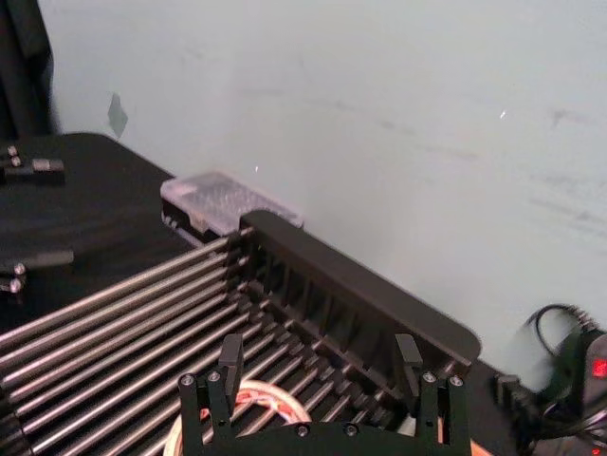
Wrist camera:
From the camera, how far is the tape at 252,390 (centimetres)? Number only.
=> 26.4
From the camera, how far is the spot at pixel 171,372 (centimetres)? Number only.
=> 28.2
From the camera, how far is the spot at pixel 92,46 (centimetres)? Number only.
=> 63.4
From the camera, how far is the spot at pixel 368,28 (centimetres)? Number only.
=> 31.0
From the camera, how far is the spot at pixel 129,330 (centimetres)? Number only.
=> 28.4
